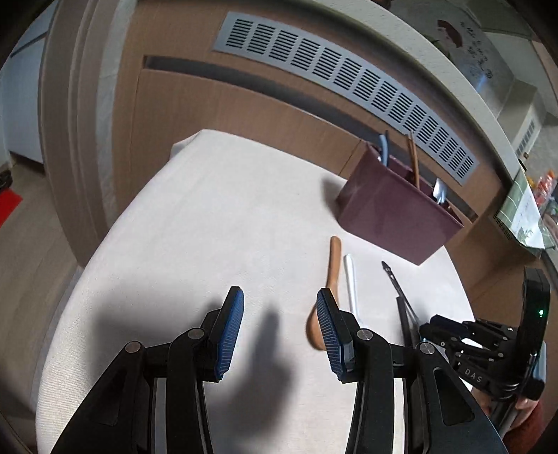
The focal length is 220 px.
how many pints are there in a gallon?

there are 8 pints in a gallon.

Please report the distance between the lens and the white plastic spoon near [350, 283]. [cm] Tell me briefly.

About 22 centimeters.

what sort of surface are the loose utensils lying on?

a plain white tabletop

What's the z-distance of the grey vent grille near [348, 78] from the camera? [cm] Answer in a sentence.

Its depth is about 28 centimeters.

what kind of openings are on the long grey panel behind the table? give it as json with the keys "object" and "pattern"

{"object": "long grey panel", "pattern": "groups of parallel slots"}

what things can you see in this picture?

utensils, a maroon bin, a white table, black grippers

